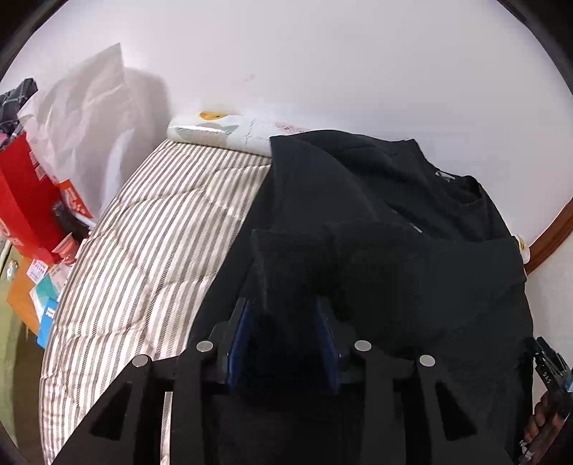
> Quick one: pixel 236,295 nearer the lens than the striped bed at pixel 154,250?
Yes.
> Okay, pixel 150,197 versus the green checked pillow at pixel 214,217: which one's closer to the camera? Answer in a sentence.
No green checked pillow in view, so I can't say.
